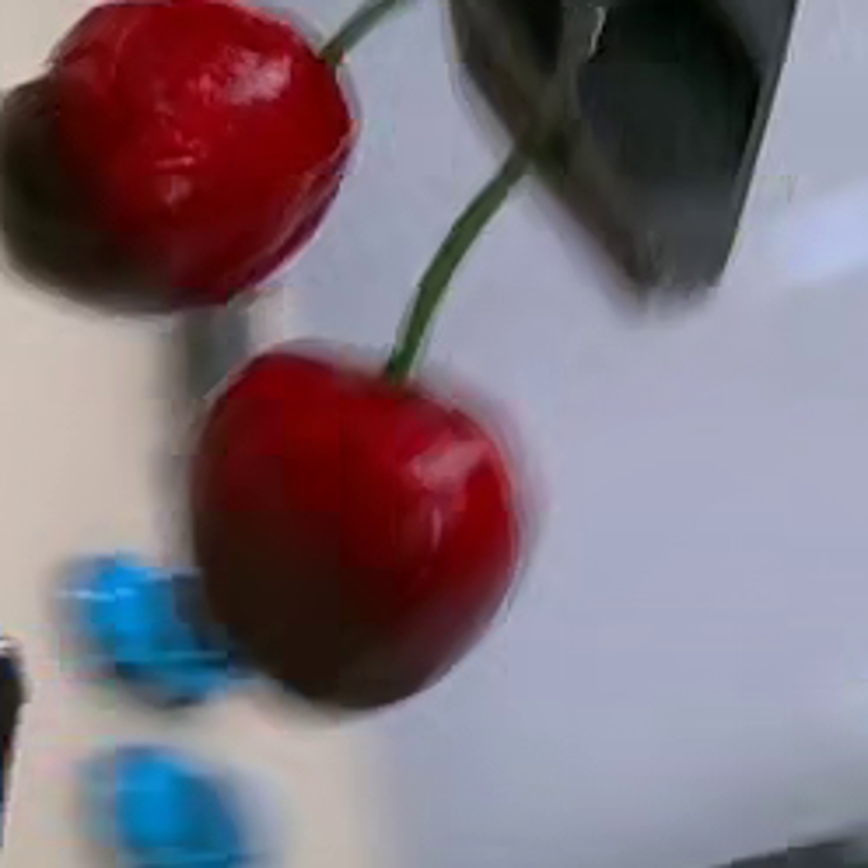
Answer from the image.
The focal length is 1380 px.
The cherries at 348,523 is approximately 2.7 centimeters in width.
